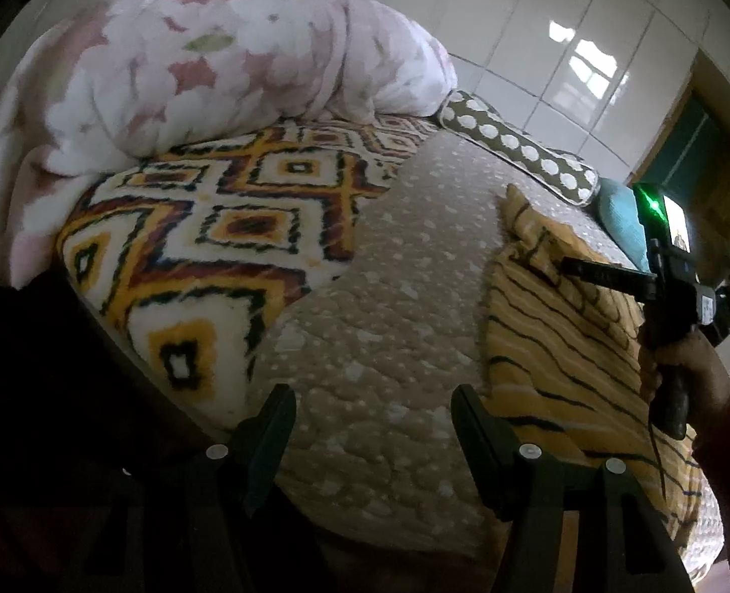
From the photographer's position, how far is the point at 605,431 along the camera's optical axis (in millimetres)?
170

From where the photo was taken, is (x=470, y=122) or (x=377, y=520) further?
(x=470, y=122)

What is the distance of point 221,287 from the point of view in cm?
17.5

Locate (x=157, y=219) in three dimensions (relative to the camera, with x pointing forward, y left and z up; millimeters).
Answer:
(194, 159, 60)

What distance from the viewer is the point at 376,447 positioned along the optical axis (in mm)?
139

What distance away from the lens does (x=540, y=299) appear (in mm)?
273

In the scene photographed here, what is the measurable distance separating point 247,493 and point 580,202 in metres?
0.777

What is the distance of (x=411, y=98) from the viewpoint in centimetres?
52.4

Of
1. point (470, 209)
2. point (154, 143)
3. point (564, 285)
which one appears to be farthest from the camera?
point (470, 209)

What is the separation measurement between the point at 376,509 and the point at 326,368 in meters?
0.077

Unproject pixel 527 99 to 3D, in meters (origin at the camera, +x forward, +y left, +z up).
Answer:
(1.597, -1.097, 1.378)

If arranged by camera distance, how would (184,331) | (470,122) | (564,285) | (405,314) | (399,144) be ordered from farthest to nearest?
(470,122)
(399,144)
(564,285)
(405,314)
(184,331)

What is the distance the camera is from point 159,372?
141mm

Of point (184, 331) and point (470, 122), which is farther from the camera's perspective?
point (470, 122)

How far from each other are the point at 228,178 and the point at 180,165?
2.56 inches

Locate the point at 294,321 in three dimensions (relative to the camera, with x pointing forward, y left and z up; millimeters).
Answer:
(168, 39, -14)

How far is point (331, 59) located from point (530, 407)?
0.462 m

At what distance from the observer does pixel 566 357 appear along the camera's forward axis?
0.753 ft

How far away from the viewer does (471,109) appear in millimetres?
578

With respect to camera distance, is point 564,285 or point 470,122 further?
point 470,122

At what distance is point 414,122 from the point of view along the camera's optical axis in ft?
2.080

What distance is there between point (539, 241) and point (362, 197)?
20.9 centimetres

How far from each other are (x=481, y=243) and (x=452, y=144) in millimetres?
370
